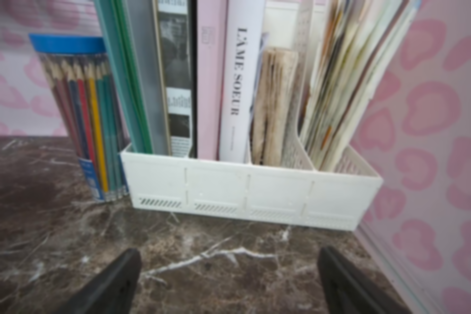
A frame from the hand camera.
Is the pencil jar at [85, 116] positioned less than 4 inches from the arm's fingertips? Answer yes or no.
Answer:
No.
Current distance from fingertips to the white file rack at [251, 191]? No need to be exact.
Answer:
Roughly 6 inches.
